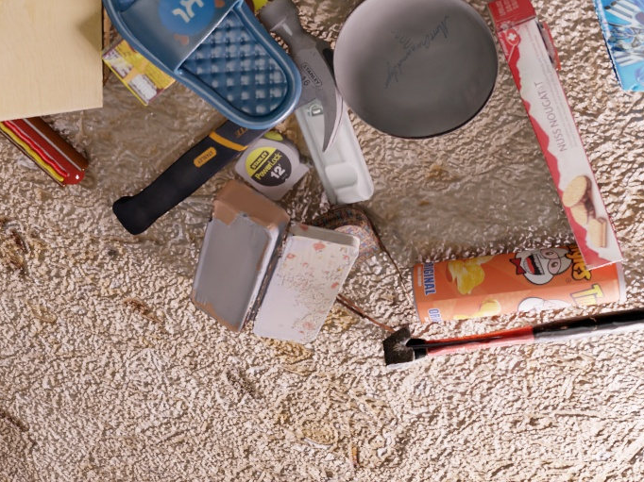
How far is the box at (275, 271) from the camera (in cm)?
90.1
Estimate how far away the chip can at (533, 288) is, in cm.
90.5
